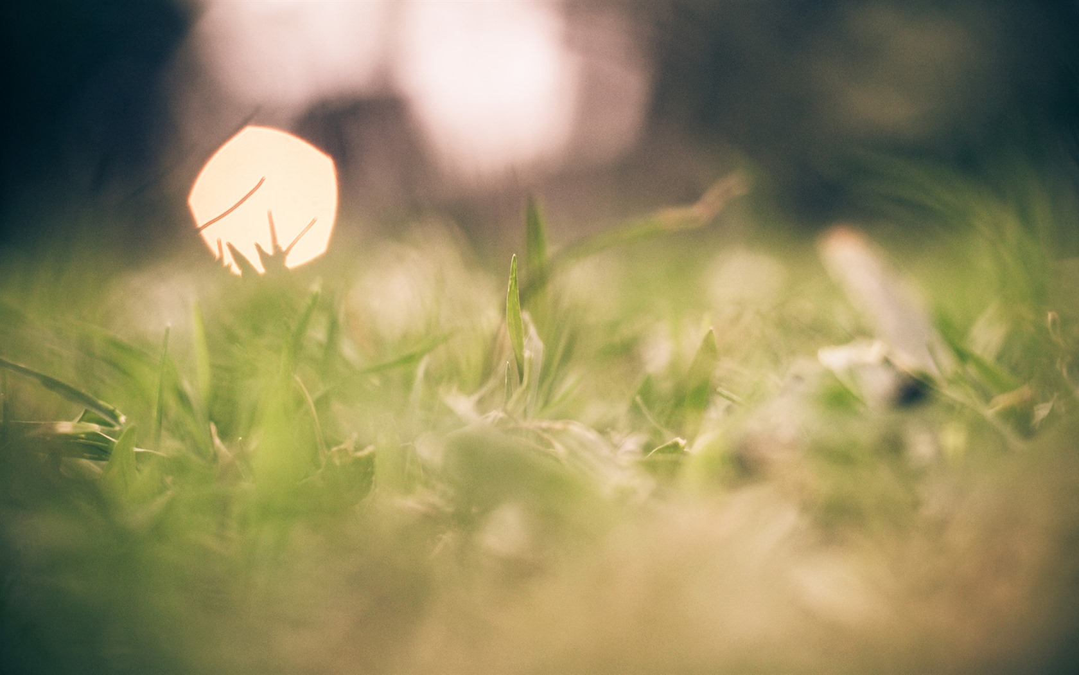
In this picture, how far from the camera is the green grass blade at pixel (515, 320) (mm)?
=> roughly 145 mm
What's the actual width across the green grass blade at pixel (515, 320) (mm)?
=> roughly 3 mm
